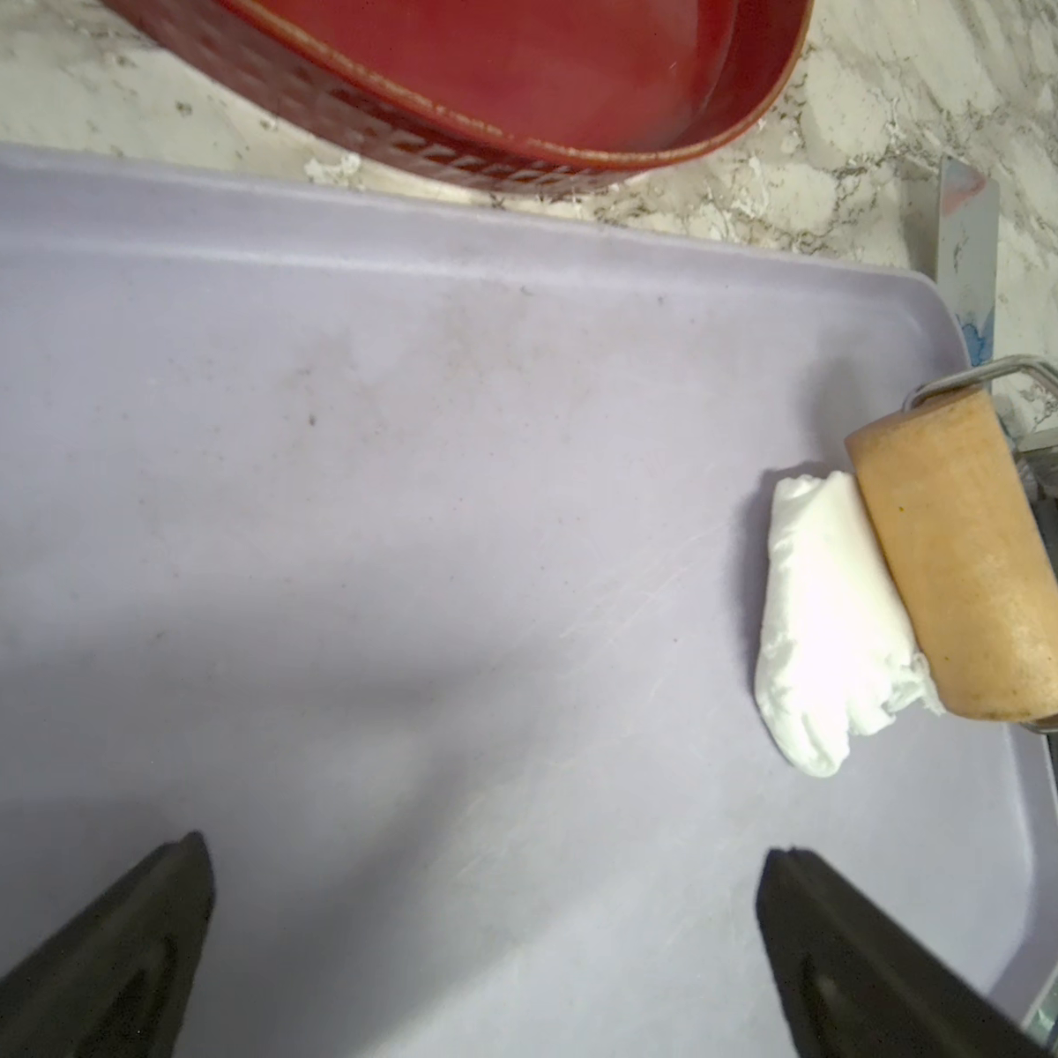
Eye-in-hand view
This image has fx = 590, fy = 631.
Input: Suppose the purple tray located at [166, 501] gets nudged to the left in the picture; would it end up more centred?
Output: no
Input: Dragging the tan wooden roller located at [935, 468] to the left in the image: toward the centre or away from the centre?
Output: toward the centre
